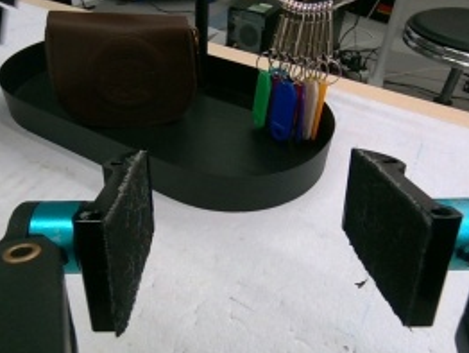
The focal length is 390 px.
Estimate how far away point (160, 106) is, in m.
0.308
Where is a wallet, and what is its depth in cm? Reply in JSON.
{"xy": [119, 67], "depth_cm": 28.2}
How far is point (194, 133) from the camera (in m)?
0.315
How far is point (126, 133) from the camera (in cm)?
31.2
